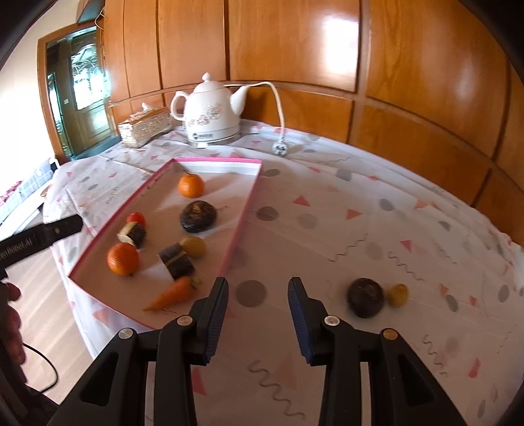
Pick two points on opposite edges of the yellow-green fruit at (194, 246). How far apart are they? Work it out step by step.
Real span ≈ 2.6 cm
Edge pixels: (188, 236), (200, 257)
Apparent span = √((200 - 188)² + (257 - 236)²) = 24 px
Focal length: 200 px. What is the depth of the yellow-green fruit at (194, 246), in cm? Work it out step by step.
Depth = focal length × real span / apparent span = 200 × 2.6 / 24 = 21.7 cm
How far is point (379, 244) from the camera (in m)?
0.24
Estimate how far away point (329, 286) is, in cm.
19.8
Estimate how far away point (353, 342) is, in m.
0.06
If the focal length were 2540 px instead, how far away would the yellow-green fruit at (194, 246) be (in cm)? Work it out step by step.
Depth = focal length × real span / apparent span = 2540 × 2.6 / 24 = 275.2 cm
